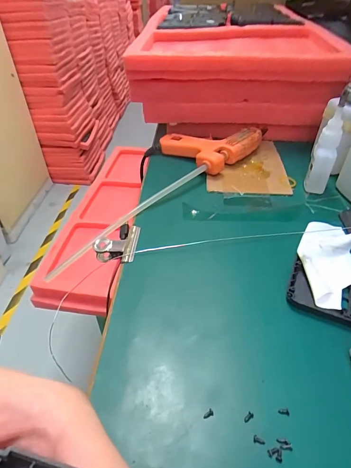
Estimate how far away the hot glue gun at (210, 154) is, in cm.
44.6
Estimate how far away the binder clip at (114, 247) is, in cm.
31.7
